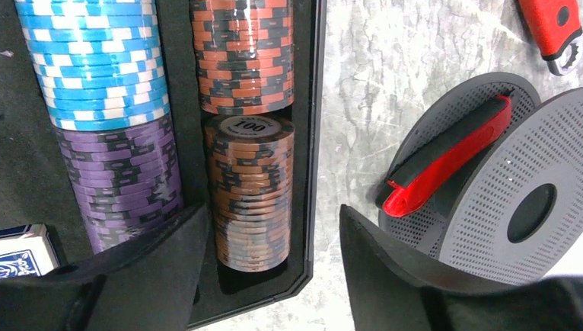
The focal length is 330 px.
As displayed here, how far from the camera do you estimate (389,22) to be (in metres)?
0.213

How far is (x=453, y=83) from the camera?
0.258 metres

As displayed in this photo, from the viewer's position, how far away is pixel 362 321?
0.105 meters

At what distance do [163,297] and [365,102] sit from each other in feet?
0.598

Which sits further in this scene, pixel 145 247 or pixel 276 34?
pixel 276 34

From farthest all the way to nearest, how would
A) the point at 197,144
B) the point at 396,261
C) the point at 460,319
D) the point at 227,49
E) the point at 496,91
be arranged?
the point at 496,91 > the point at 197,144 > the point at 227,49 > the point at 396,261 > the point at 460,319

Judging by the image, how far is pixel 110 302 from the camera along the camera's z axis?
66mm

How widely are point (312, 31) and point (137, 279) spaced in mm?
115

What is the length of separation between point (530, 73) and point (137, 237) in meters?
0.338

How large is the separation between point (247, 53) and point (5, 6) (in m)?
0.072

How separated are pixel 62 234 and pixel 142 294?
69 millimetres

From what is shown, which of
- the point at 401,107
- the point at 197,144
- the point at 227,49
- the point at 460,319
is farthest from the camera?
the point at 401,107

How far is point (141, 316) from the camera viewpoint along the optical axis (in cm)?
8.1

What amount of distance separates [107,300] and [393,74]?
0.218 metres

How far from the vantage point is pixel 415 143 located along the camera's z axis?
0.263 meters

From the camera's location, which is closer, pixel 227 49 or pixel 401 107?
pixel 227 49

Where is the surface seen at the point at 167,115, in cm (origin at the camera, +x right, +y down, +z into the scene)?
(-4.6, -1.8, 12.1)

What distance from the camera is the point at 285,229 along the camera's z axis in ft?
0.522

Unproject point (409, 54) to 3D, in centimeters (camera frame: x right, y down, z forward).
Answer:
(8.2, -7.7, 23.0)

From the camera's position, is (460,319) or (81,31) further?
(81,31)

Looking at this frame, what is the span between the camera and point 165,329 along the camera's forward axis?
0.316ft

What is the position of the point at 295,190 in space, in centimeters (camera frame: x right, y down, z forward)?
(0.2, 1.3, 17.2)

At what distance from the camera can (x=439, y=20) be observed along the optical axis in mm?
229
